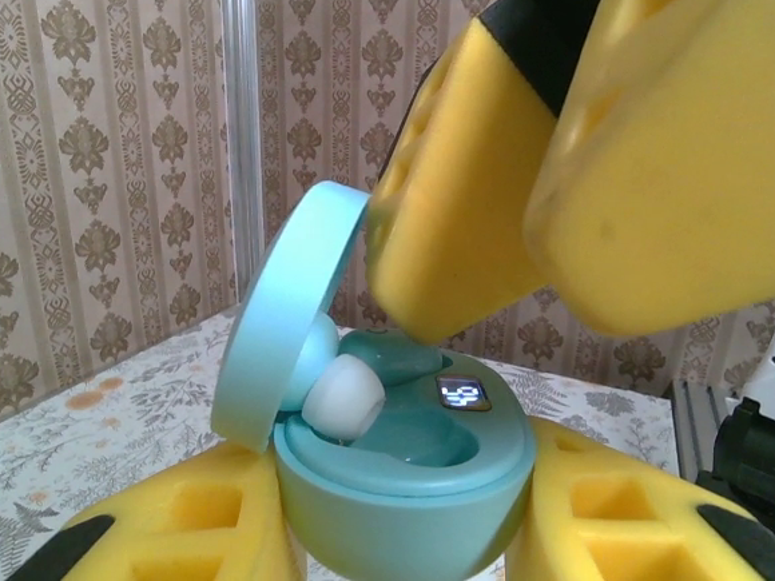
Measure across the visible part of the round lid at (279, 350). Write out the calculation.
Actual size ≈ 4.4 cm
Endpoints: (242, 444), (345, 186)
Size in the image = √((345 − 242)² + (444 − 186)²) = 278 px
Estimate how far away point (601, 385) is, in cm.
77.5
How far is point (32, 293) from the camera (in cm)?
63.8
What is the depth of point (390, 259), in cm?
8.5
